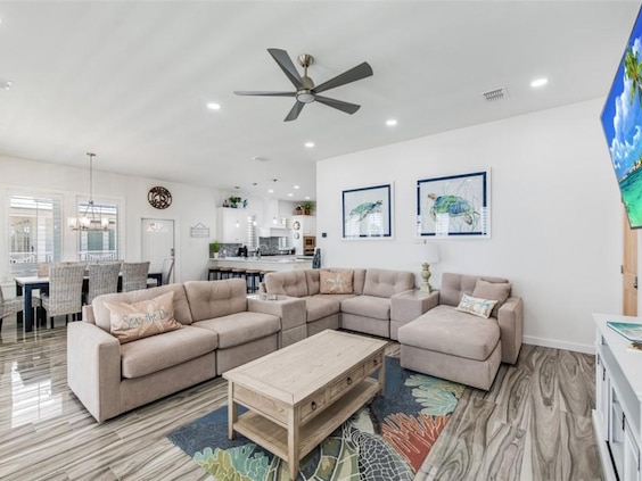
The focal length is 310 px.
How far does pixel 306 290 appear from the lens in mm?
4858

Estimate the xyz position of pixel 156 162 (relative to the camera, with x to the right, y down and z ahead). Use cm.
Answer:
(-320, -153, 605)

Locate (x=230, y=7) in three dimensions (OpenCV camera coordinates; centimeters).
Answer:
(-62, -160, 212)

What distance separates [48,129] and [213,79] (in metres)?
3.05

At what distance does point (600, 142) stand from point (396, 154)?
98.5 inches

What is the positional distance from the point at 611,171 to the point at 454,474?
3.53 meters

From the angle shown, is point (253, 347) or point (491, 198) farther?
point (491, 198)

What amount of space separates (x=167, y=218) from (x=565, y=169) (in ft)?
26.4

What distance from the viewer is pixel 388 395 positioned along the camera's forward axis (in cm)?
261

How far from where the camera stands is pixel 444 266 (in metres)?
4.44

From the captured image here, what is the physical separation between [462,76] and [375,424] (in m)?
3.17

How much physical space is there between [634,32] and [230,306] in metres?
3.81

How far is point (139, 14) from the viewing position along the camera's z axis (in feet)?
7.22

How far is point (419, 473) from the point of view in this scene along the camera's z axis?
1733 millimetres

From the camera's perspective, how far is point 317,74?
293cm

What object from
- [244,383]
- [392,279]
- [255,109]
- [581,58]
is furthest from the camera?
[392,279]

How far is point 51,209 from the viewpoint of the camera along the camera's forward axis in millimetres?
6217

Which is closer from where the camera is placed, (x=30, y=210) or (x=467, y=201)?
(x=467, y=201)

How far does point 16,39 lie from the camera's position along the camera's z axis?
2.48 metres

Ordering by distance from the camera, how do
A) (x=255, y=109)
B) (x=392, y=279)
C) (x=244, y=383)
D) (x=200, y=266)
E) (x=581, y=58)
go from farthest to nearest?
(x=200, y=266)
(x=392, y=279)
(x=255, y=109)
(x=581, y=58)
(x=244, y=383)

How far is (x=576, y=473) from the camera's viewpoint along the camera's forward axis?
5.55ft

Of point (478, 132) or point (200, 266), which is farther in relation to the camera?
point (200, 266)

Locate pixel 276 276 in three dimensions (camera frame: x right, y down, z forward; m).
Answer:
(-0.65, 0.53, 4.47)
